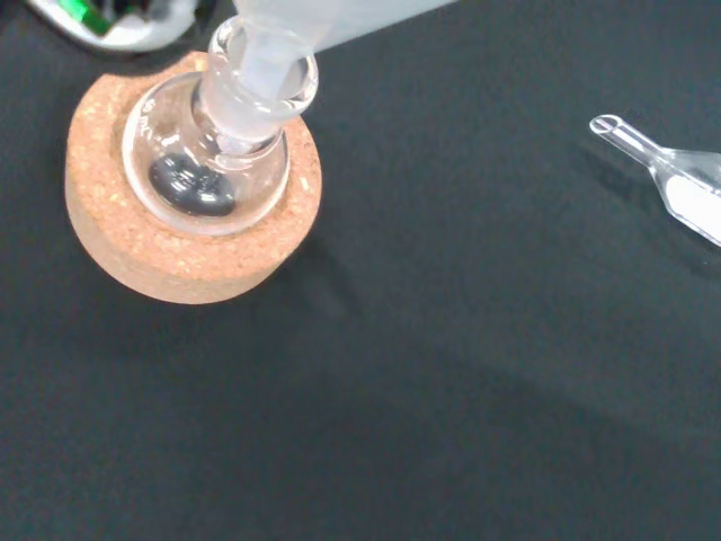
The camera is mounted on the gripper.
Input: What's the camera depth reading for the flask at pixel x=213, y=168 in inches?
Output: 7.9 inches
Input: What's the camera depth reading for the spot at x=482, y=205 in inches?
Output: 11.6 inches
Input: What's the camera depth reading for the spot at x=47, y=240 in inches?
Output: 8.6 inches
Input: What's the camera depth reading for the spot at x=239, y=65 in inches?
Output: 6.3 inches
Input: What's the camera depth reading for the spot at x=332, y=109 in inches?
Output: 10.9 inches
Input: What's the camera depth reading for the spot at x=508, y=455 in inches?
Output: 10.4 inches
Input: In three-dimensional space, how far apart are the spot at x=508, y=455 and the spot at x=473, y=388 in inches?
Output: 1.1 inches
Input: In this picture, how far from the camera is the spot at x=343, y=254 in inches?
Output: 10.2 inches
